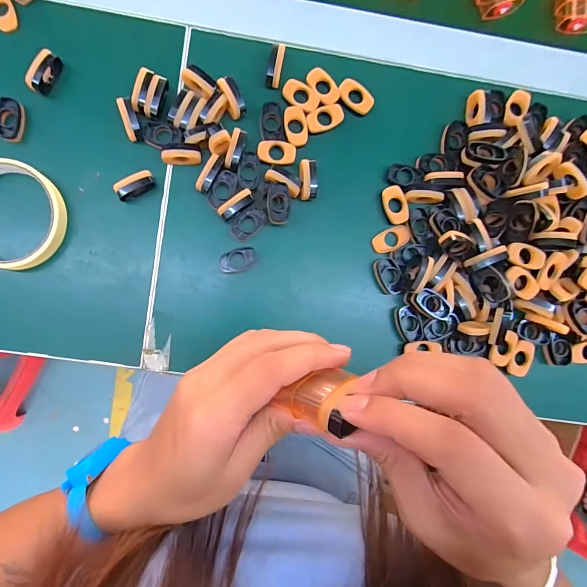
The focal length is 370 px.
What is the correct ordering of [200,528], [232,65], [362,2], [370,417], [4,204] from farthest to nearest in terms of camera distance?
[362,2], [232,65], [4,204], [200,528], [370,417]

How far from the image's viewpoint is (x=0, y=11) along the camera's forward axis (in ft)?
0.961

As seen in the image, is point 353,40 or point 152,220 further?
point 353,40

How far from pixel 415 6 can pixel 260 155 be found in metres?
0.212

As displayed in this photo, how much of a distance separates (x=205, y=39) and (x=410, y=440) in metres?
0.357

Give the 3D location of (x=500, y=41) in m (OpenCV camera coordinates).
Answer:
(0.189, -0.234, 0.385)

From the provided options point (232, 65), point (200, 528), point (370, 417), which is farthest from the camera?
point (232, 65)

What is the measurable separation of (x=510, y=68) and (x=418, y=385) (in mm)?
371

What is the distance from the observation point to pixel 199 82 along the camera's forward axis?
0.309 meters

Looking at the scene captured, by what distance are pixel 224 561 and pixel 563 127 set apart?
1.456ft

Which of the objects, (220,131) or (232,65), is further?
(232,65)

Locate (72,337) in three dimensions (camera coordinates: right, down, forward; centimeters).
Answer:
(-19.0, 3.8, 29.4)

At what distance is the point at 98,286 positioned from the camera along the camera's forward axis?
11.80 inches

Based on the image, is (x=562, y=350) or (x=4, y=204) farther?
(x=562, y=350)

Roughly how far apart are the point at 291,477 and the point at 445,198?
28.7 cm

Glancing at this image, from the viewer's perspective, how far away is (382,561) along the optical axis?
19.7 centimetres

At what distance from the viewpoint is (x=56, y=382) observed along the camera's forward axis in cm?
95.9

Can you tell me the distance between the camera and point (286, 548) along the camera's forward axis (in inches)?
7.77

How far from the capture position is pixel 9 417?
84.6cm

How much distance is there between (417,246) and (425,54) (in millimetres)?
177

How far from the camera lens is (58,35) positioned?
30.4cm

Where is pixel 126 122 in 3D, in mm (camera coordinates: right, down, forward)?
(-137, -138, 293)

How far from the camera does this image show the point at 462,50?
374mm
